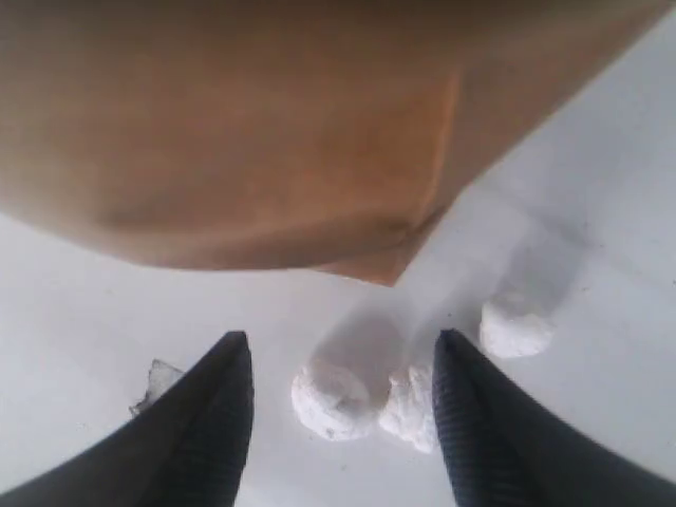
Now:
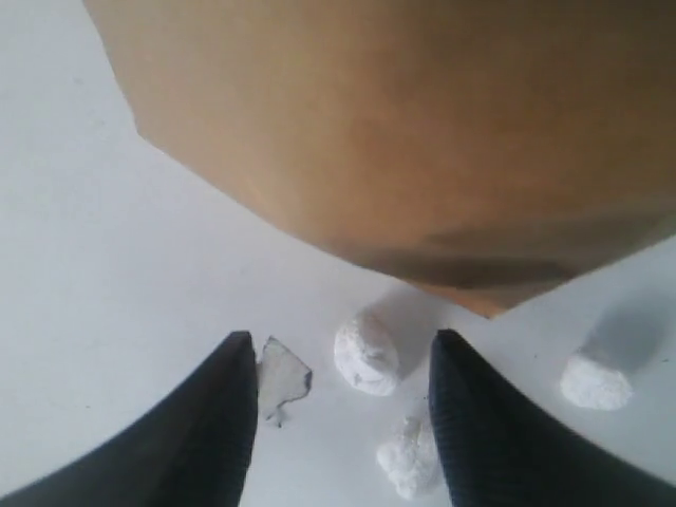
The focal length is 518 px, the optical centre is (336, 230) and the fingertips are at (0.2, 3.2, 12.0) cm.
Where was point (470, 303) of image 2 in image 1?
[368, 275]
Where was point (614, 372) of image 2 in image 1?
[528, 316]
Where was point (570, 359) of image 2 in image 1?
[484, 311]
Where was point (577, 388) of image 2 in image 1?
[497, 339]
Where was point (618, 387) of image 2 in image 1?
[536, 329]
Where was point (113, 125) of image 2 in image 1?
out of view
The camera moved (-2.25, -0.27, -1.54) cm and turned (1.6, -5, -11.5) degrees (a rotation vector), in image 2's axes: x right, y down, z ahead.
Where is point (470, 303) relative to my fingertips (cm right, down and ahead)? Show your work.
Match in image 1: (368, 275)
Lens distortion: small
With the camera's turn undone = (368, 275) rotated by (-1.6, 5, 11.5) degrees = (402, 300)
Shift in x = 402 - 470 = -68 px
Pixels from centre = 402 - 336 = 66 px
Depth = (focal length · move right - pixels from centre · move ahead) / shift = (518 · (-2.25) - 66 · (-1.54)) / (-68) = (-1165.5 - (-101.64)) / (-68) = -1063.86 / (-68) = 15.6 cm
Right of the camera = (x - centre x) · depth / focal length = (470 - 336) · 15.6 / 518 = 4.0 cm
Down from the camera = (y - centre y) · depth / focal length = (303 - 230) · 15.6 / 518 = 2.2 cm
Offset = (right, down, depth) - fingertips = (4.0, 2.2, 15.6) - (0.2, 3.2, 12.0) = (3.8, -1.0, 3.6) cm
Between the fingers? no
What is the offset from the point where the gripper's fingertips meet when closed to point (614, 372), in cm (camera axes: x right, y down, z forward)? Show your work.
Match in image 1: (528, 316)
Lens distortion: small
With the camera's turn undone = (528, 316) rotated by (-1.6, 5, 11.5) degrees = (559, 377)
Shift in x = 559 - 614 = -55 px
Pixels from centre = 559 - 336 = 223 px
Depth = (focal length · move right - pixels from centre · move ahead) / shift = (518 · (-2.25) - 223 · (-1.54)) / (-55) = (-1165.5 - (-343.42)) / (-55) = -822.08 / (-55) = 14.9 cm
Right of the camera = (x - centre x) · depth / focal length = (614 - 336) · 14.9 / 518 = 8.0 cm
Down from the camera = (y - centre y) · depth / focal length = (372 - 230) · 14.9 / 518 = 4.1 cm
Offset = (right, down, depth) - fingertips = (8.0, 4.1, 14.9) - (0.2, 3.2, 12.0) = (7.8, 0.9, 2.9) cm
Between the fingers? no
